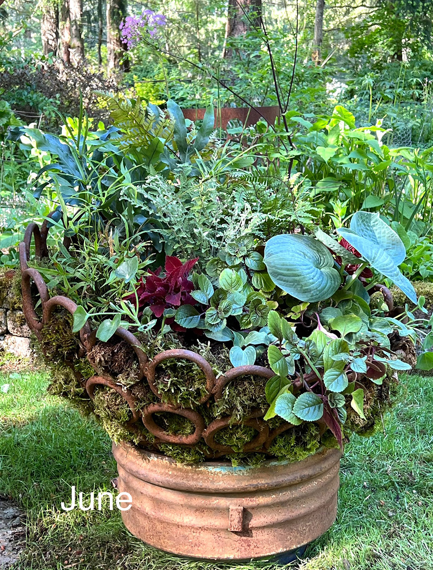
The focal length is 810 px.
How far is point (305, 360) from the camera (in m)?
1.485
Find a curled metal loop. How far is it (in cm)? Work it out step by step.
Location: (186, 357)
Opposite edges: (146, 364), (214, 375)
Size in the image = √((214 - 146)² + (375 - 364)²) = 69 px
True size ≈ 11.9 cm
Distance from the camera = focal length · true size / size in the image = 810 · 11.9 / 69 = 139.7 cm
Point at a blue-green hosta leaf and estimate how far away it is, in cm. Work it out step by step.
Location: (379, 247)
Opposite edges: (354, 214), (416, 303)
Size in the image = √((416 - 354)² + (303 - 214)²) = 108 px
True size ≈ 20.6 cm
Distance from the camera = focal length · true size / size in the image = 810 · 20.6 / 108 = 154.5 cm
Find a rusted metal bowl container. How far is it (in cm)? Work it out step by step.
Location: (227, 503)
Opposite edges: (120, 491), (335, 506)
Size in the image = √((335 - 120)² + (506 - 491)²) = 216 px
True size ≈ 42.7 cm
Distance from the camera = focal length · true size / size in the image = 810 · 42.7 / 216 = 160.1 cm
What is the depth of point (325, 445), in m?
1.600
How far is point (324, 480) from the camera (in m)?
1.651
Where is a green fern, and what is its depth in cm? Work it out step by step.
Location: (137, 121)
Opposite edges: (97, 94), (171, 139)
Size in the image = √((171 - 97)² + (139 - 94)²) = 87 px
True size ≈ 18.9 cm
Distance from the camera = focal length · true size / size in the image = 810 · 18.9 / 87 = 176.0 cm
